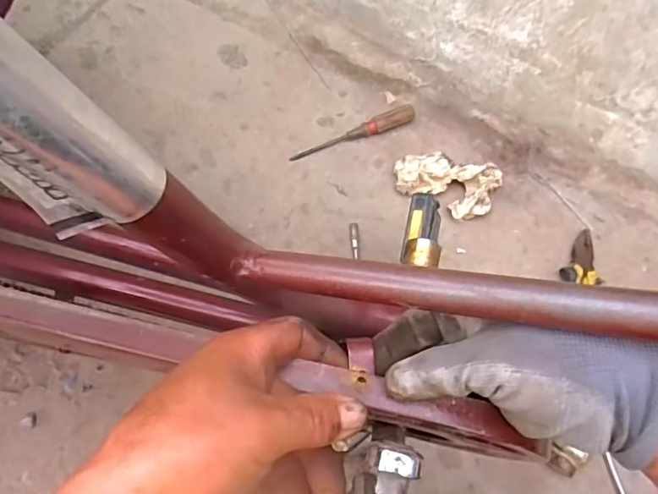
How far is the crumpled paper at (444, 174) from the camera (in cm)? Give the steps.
Edge pixels: (395, 163), (502, 185)
True size parallel to the image plane ≈ 16.1 cm
Apparent size = √((502 − 395)² + (185 − 163)²) = 109 px
Focal length ≈ 510 px
Distance from the camera = focal length × true size ÷ apparent size = 510 × 16.1 ÷ 109 = 75.3 cm
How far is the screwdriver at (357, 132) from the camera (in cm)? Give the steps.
Edge pixels: (289, 159), (414, 110)
True size parallel to the image plane ≈ 20.4 cm
Apparent size = √((414 − 289)² + (159 − 110)²) = 134 px
Distance from the camera = focal length × true size ÷ apparent size = 510 × 20.4 ÷ 134 = 77.6 cm
